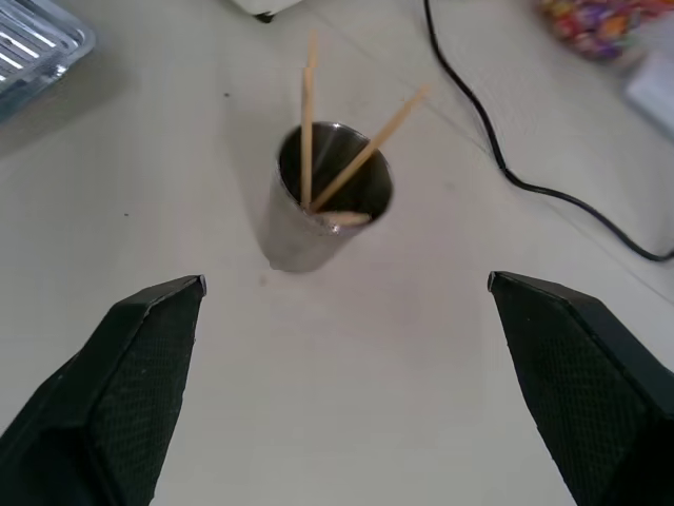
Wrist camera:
| point (601, 42) or point (573, 415) in front | point (573, 415) |
| point (343, 51) depth estimate | 389 mm |
| nearer item, point (88, 28) vs point (115, 376) | point (115, 376) |
| distance camera to point (609, 33) | 503 mm |
